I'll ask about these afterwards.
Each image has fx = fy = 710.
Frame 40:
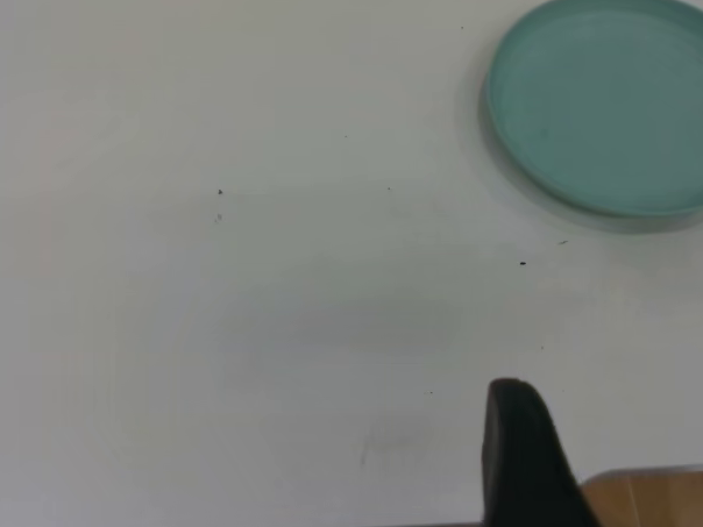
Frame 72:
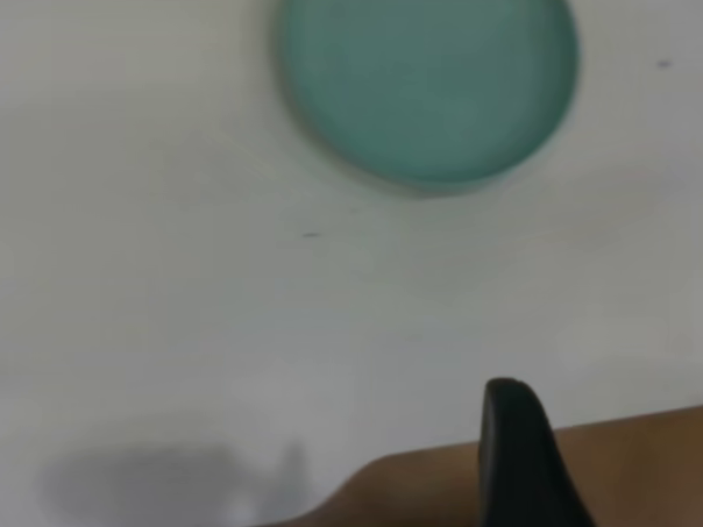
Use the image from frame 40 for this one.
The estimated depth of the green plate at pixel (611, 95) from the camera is 52.5 centimeters.
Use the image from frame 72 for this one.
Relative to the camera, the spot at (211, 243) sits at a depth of 41.3 centimeters.
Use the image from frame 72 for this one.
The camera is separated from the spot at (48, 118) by 41.2 centimeters.
